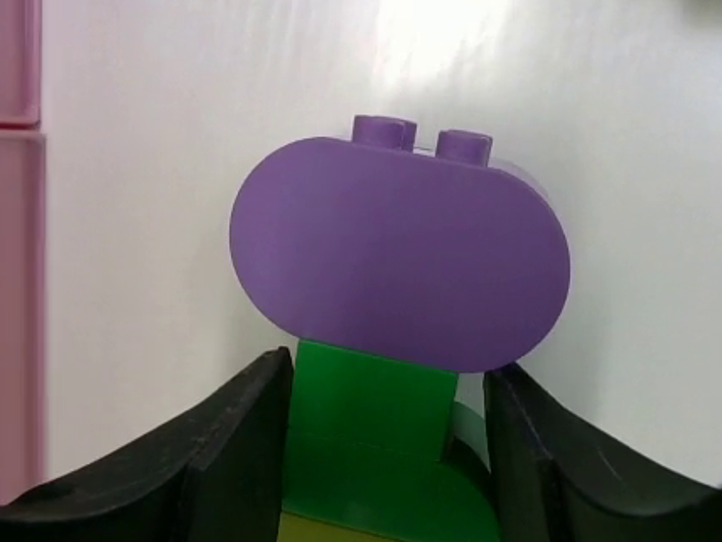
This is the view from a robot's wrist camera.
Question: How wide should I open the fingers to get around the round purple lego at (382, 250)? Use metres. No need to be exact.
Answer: 0.04 metres or so.

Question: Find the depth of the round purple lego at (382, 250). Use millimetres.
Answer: I'd estimate 117 millimetres.

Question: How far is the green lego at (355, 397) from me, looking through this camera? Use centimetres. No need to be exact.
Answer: The green lego at (355, 397) sits about 13 centimetres away.

